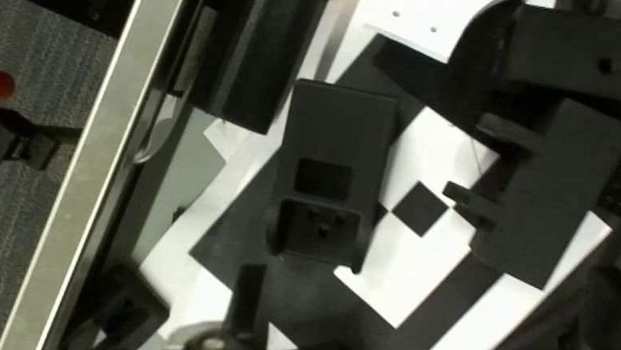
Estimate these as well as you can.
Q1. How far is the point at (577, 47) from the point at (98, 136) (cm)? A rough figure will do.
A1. 19 centimetres

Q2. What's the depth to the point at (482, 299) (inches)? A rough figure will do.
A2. 11 inches

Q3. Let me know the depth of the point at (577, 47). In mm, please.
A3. 239 millimetres

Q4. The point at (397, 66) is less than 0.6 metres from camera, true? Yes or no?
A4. Yes

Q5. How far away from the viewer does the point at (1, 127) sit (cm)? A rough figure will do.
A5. 34 centimetres

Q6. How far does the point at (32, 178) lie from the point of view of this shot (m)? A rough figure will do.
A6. 1.06 metres

